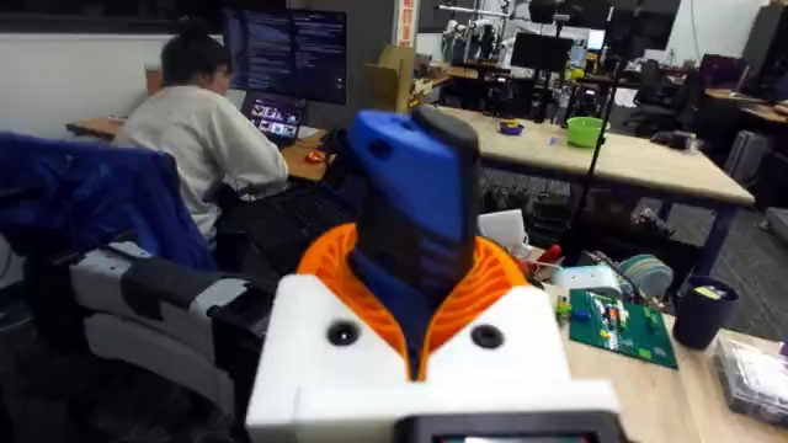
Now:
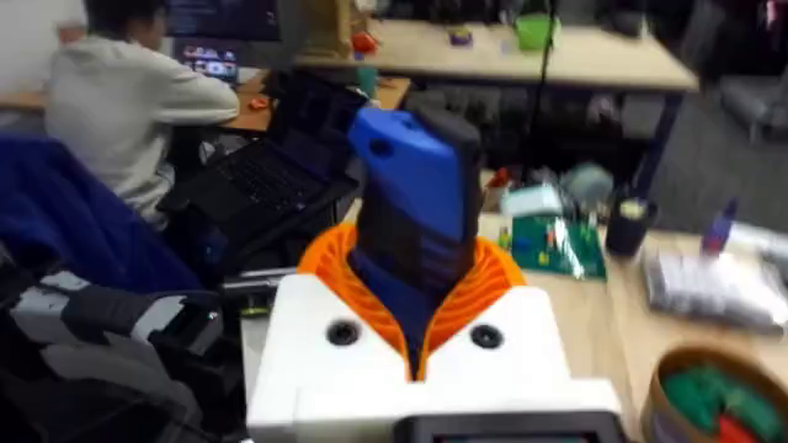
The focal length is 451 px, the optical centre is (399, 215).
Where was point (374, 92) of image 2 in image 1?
hidden
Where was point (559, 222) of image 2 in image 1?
[620, 302]
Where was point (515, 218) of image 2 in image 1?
[571, 289]
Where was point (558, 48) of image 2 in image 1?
[606, 150]
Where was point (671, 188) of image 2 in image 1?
hidden
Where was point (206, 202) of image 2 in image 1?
[256, 230]
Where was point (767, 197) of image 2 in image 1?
out of view
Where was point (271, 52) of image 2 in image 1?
[332, 116]
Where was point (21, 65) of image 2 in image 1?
[106, 95]
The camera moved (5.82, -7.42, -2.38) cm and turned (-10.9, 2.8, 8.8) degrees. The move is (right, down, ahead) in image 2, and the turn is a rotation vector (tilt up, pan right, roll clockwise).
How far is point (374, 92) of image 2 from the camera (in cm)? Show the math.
In image 1: hidden, so can't triangulate
Estimated depth ≈ 178.3 cm
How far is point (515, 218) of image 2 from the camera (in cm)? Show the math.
In image 1: (571, 289)
Lens distortion: small
With the camera's turn undone = (571, 289) rotated by (10.9, -2.8, -8.8) degrees = (548, 178)
Parallax in y = 178 - 218 = -40 px
Pixels from centre = 178 - 215 = -37 px
Depth = (focal length · move down - pixels from centre · move ahead) / parallax = (451 · (-7.42) - (-37) · (-2.38)) / (-40) = (-3346.42 - 88.06) / (-40) = -3434.48 / (-40) = 85.9 cm
